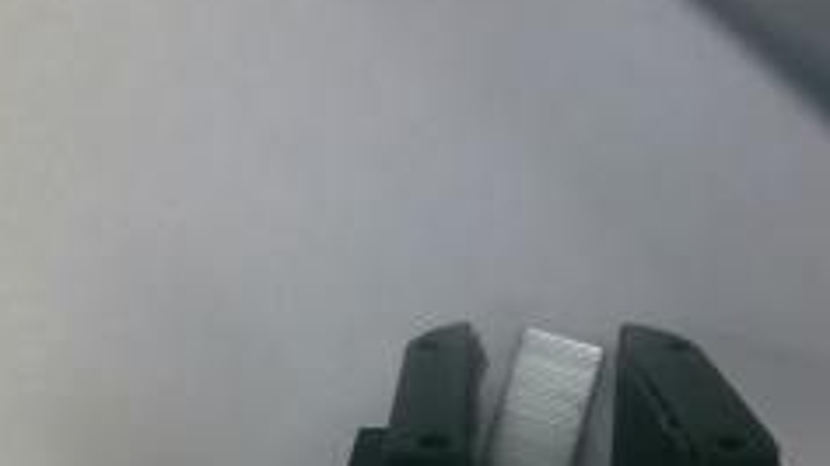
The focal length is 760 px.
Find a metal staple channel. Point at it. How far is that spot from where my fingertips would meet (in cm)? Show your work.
Where the fingertips would meet: at (538, 383), depth ≈ 11.2 cm
Metal staple channel: at (555, 369), depth ≈ 11.0 cm
Ahead = object depth − fingertip depth = 11.0 − 11.2 = -0.2 cm
Right of the fingertips ≈ 0.2 cm
Down from the fingertips ≈ -0.2 cm
Distance = √(ahead² + right² + down²) = √((-0.2)² + 0.2² + (-0.2)²) = 0.3 cm
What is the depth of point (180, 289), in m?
0.126
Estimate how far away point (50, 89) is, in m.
0.135
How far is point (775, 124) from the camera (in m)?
0.118
